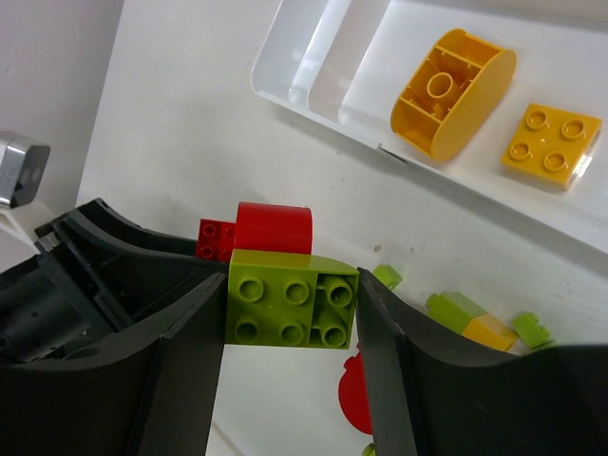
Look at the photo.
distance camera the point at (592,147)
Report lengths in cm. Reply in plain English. The depth of the point at (592,147) is 18.1 cm.
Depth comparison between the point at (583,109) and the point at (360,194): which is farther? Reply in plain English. When the point at (583,109) and the point at (360,194) are compared by camera distance, the farther is the point at (360,194).
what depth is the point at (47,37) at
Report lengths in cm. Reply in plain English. The depth of the point at (47,37) is 55.8 cm.
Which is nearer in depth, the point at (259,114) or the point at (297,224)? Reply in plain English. Measured from the camera, the closer of the point at (259,114) and the point at (297,224) is the point at (297,224).
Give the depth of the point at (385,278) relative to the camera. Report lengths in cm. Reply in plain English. From the lens, the point at (385,278) is about 23.0 cm away.
